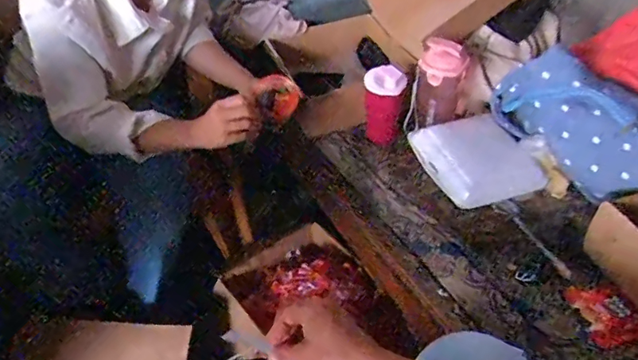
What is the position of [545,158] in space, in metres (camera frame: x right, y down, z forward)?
(0.374, -0.035, 0.809)

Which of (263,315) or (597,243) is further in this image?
(263,315)

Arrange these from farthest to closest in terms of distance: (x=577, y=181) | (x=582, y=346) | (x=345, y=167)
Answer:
(x=345, y=167)
(x=577, y=181)
(x=582, y=346)

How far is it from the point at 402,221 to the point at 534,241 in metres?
0.21

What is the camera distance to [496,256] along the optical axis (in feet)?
2.40

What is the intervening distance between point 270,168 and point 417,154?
31.7 cm

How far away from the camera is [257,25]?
3.556 feet

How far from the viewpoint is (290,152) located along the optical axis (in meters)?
0.97

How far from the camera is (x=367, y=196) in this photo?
2.901ft

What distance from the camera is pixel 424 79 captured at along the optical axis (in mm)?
848

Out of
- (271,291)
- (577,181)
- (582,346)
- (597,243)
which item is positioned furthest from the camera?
(271,291)

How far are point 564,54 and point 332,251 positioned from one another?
576 millimetres

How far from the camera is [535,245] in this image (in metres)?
0.74

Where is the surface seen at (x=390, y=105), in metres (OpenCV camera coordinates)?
(0.134, -0.139, 0.914)

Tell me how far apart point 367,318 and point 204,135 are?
44.2 centimetres

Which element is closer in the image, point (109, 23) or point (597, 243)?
point (597, 243)

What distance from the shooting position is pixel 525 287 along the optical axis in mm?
697

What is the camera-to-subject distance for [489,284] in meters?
0.70

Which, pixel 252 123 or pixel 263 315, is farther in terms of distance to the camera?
pixel 263 315

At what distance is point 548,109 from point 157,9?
2.233ft

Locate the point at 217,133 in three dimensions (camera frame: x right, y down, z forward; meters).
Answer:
(-0.153, -0.070, 0.738)

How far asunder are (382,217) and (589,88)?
0.39 m

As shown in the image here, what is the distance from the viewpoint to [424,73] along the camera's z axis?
839mm
